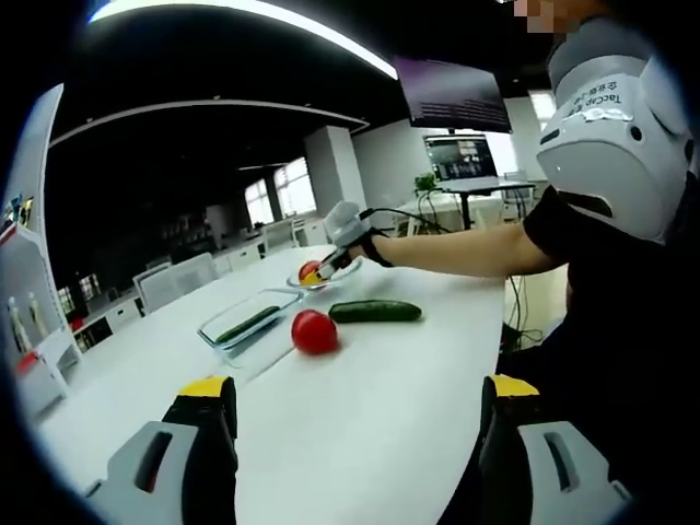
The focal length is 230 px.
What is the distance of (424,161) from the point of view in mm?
4104

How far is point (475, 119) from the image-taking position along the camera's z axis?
0.749 metres

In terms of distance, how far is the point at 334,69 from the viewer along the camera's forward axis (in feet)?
7.696

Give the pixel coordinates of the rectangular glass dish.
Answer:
(243,325)

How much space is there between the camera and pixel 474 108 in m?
0.735

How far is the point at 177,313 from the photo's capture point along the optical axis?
2.162 ft

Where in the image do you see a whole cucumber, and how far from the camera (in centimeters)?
(375, 313), 36.1 centimeters

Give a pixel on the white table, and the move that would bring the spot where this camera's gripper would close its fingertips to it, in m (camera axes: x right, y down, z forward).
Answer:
(371, 405), offset (0.018, 0.096, 0.083)

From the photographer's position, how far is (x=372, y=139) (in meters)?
4.539

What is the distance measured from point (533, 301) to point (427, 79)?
170.1 centimetres

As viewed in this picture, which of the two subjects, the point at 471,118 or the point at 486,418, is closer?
the point at 486,418

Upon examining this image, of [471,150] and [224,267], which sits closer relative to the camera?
[471,150]

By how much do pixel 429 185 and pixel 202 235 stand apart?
141.95 inches

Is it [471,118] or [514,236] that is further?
[471,118]

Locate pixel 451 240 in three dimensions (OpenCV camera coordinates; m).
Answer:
(0.170, -0.044, 0.390)

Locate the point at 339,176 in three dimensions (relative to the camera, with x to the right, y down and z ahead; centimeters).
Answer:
(-32.2, -164.2, 407.2)

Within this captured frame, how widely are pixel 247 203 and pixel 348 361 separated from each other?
4.522 metres

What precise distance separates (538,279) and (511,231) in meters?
1.976

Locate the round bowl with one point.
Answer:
(348, 272)

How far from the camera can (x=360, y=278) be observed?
0.593 metres

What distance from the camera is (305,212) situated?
4.885 meters
